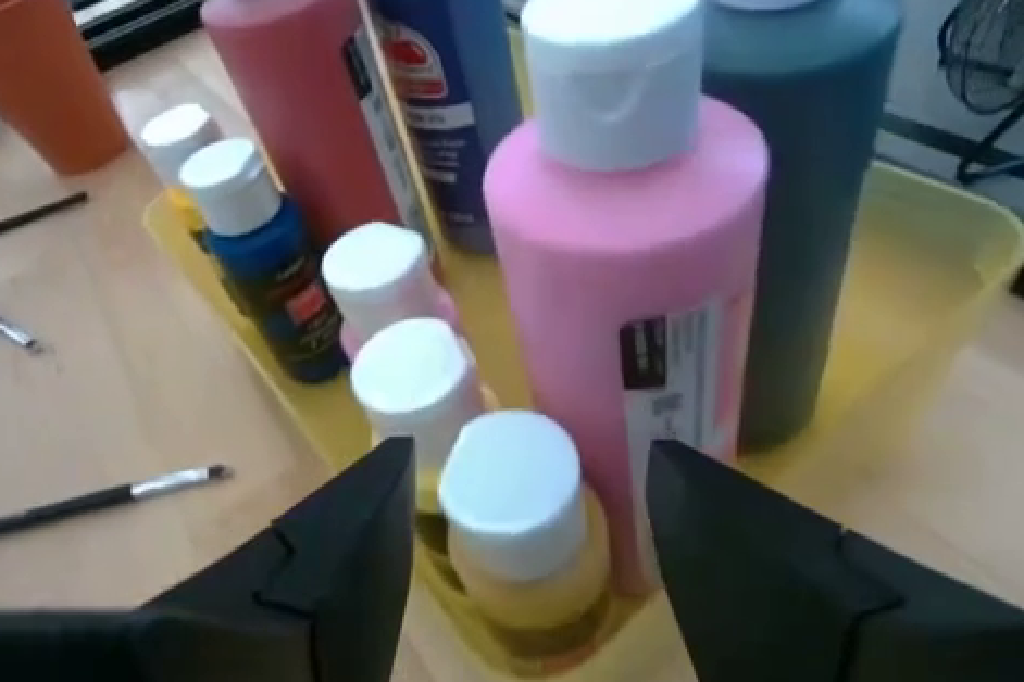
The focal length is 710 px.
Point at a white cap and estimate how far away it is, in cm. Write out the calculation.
Position in the image: (609, 20)
Endpoints: (530, 74), (701, 63)
Apparent size = sqrt((701 - 530)^2 + (74 - 63)^2) = 171 px
True size ≈ 2.5 cm
Distance = focal length * true size / apparent size = 710 * 2.5 / 171 = 10.4 cm
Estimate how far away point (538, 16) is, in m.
0.105
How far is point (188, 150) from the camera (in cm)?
25.0
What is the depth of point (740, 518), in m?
0.077
